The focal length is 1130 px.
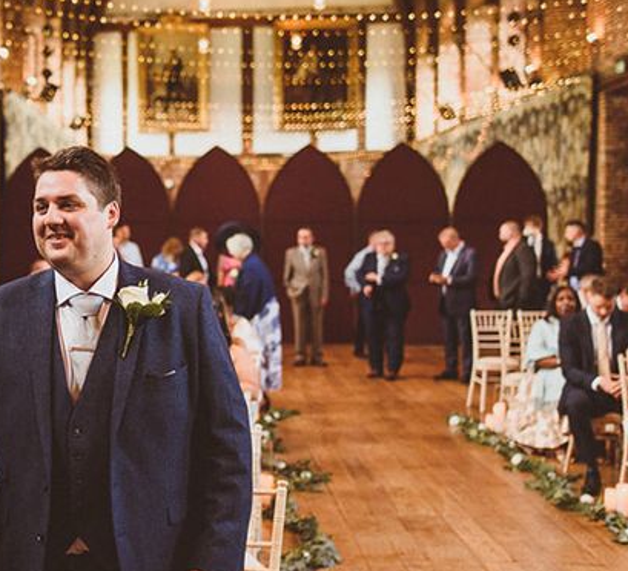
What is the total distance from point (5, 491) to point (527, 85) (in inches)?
603

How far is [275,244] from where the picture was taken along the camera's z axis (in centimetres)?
1505

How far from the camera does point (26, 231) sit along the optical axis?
12.9 meters

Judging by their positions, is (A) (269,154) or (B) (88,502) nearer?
(B) (88,502)

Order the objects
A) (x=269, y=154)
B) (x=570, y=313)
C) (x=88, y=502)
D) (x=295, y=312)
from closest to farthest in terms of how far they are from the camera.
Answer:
(x=88, y=502)
(x=570, y=313)
(x=295, y=312)
(x=269, y=154)

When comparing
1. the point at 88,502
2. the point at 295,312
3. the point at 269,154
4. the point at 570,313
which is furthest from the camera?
the point at 269,154

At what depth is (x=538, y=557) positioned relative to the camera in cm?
542

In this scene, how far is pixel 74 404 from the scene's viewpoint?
200 centimetres

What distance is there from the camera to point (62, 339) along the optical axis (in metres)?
2.04

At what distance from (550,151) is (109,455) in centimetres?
1383

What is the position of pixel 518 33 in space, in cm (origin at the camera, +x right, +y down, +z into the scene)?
(316, -392, 1757)

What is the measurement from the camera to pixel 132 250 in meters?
10.8

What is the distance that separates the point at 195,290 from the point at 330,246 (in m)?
13.0

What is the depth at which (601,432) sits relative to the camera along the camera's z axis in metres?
7.92

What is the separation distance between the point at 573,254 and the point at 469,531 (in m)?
5.27

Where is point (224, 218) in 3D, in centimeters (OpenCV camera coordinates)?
(-115, -86, 1448)

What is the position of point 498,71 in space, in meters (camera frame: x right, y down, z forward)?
(2.85, -3.32, 17.58)

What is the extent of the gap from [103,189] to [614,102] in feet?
40.9

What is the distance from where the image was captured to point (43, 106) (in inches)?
724

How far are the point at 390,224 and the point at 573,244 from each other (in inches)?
178

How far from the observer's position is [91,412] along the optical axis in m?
1.98

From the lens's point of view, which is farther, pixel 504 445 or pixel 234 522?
pixel 504 445
